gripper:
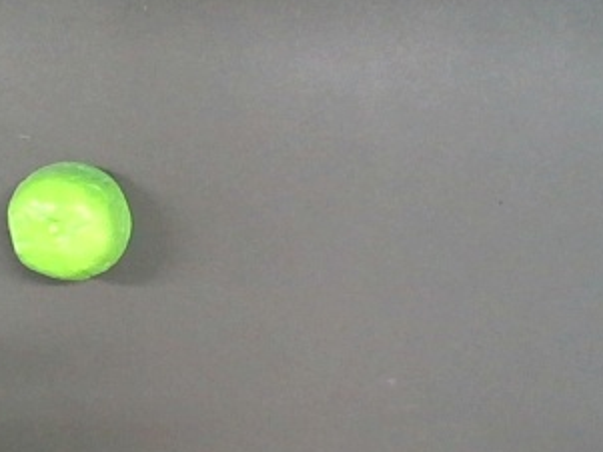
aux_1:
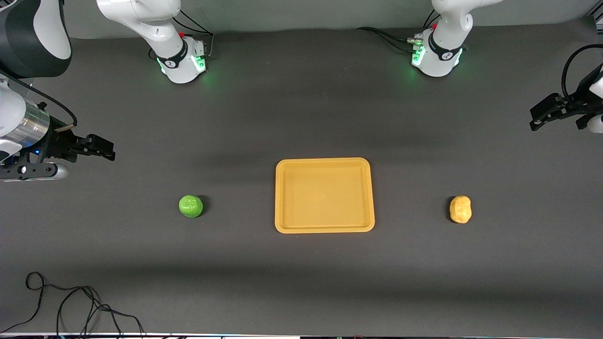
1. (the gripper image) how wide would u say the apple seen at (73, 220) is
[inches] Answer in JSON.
{"value_in": 3}
